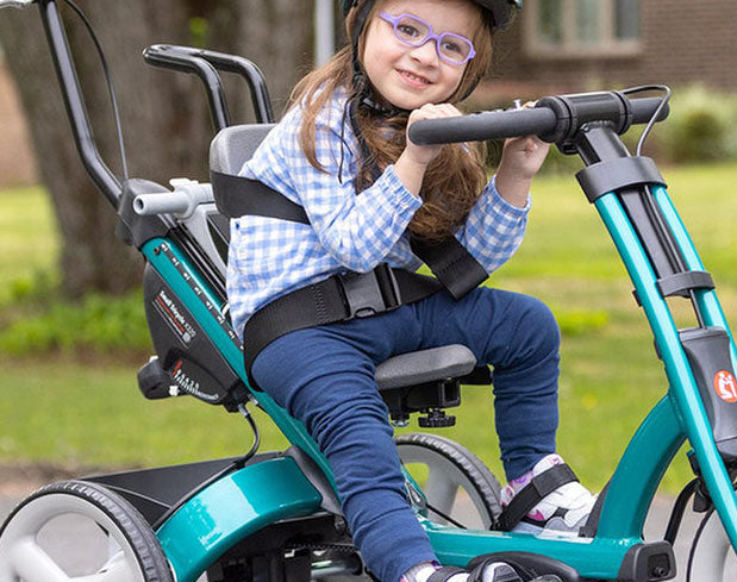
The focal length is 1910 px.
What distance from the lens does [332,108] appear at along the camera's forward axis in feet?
14.2

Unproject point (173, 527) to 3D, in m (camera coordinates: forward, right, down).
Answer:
(4.40, -0.45, 0.54)

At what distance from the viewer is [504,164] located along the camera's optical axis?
436cm

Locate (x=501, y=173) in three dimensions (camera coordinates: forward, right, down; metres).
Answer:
(4.39, 0.31, -0.27)

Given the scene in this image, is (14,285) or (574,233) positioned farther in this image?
(574,233)

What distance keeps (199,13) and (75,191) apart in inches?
53.9

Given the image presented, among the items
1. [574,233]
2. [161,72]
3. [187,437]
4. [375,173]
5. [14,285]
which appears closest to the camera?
[375,173]

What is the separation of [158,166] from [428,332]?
6824 millimetres

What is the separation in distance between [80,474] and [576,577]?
4.36 metres

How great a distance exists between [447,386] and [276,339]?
0.40m

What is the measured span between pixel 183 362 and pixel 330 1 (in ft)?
41.5

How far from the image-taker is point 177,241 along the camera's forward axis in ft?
15.7

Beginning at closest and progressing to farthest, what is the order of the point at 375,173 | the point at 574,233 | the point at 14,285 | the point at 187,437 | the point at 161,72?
the point at 375,173 < the point at 187,437 < the point at 161,72 < the point at 14,285 < the point at 574,233

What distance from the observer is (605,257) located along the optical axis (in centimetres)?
1439

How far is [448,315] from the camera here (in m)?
4.35

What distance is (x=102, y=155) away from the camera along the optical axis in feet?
35.7

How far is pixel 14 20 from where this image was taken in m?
11.1

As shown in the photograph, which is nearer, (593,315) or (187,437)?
(187,437)

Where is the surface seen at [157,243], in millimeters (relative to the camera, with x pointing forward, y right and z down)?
(4809, -527, -119)

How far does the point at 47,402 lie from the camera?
9838 millimetres

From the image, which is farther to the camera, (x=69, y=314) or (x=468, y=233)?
(x=69, y=314)

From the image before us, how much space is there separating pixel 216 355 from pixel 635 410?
4.95 metres

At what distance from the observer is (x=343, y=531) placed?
177 inches
